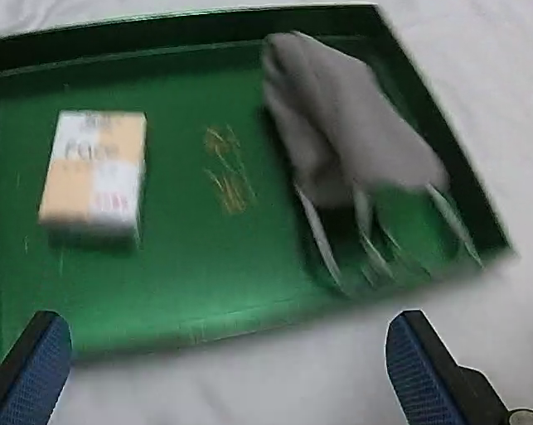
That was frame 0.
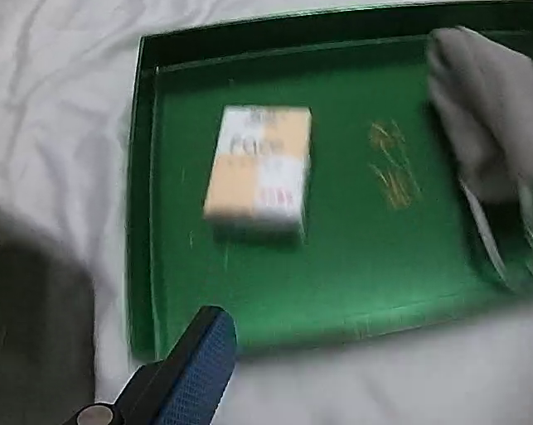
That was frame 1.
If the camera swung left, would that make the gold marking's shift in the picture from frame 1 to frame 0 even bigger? no
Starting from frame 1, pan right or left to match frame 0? right
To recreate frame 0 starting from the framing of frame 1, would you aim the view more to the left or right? right
